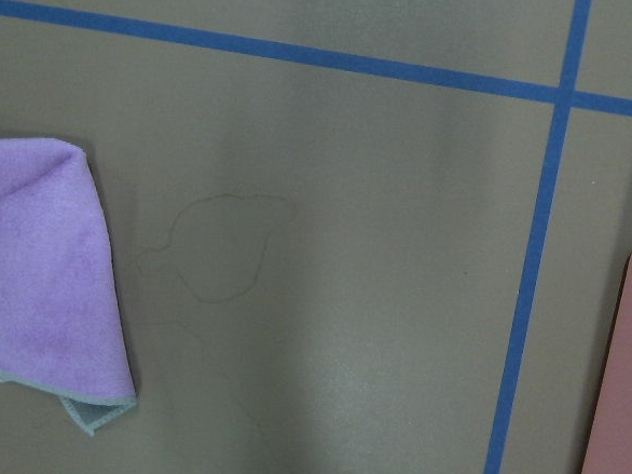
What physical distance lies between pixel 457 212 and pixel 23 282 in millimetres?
267

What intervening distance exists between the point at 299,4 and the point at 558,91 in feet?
0.549

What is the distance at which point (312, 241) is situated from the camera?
31.4 cm

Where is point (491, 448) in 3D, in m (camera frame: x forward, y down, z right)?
(0.318, 0.136, 0.113)

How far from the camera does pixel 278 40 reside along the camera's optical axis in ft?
1.012

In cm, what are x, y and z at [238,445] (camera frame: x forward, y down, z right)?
(32.3, 13.5, -5.0)

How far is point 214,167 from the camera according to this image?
31.4cm

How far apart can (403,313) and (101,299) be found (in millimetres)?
187

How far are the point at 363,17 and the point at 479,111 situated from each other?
0.091 m

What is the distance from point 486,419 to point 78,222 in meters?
0.282

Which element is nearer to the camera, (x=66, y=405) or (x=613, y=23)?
(x=613, y=23)

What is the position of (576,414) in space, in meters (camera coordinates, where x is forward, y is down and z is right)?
(0.315, 0.113, 0.167)

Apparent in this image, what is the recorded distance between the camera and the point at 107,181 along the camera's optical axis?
318mm

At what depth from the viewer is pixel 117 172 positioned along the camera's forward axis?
317 mm

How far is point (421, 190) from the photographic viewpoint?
310mm

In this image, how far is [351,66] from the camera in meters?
0.308

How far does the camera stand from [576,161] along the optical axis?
1.005 feet

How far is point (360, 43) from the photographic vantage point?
12.08 inches

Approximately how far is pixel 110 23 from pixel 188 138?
8.5cm
